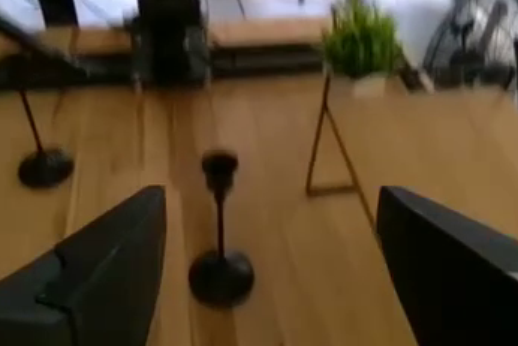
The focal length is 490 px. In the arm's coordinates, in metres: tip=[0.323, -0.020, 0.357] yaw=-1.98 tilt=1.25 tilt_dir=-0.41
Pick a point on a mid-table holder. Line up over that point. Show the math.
Mid-table holder: at (219, 270)
Where the gripper would land: below the image
Error right in the image ≈ -0.030 m
Error up in the image ≈ 0.217 m
Image right, in the arm's axes = (cos(yaw), sin(yaw)) = (cos(-1.98), sin(-1.98)) = (-0.398, -0.917)
Image up, in the arm's axes = (-sin(yaw), cos(yaw)) = (0.917, -0.398)
Move = error right × image right + error up × image up = -0.030 × (-0.398, -0.917) + 0.217 × (0.917, -0.398) = (0.211, -0.059) m
Target = tip + move = (0.323, -0.020) + (0.211, -0.059) = (0.534, -0.079) m
Length of the move = √(0.211² + (-0.059)²) = 0.219 m
Lined up to begin with (within 0.02 m)? 0.219 ≥ 0.02, so no
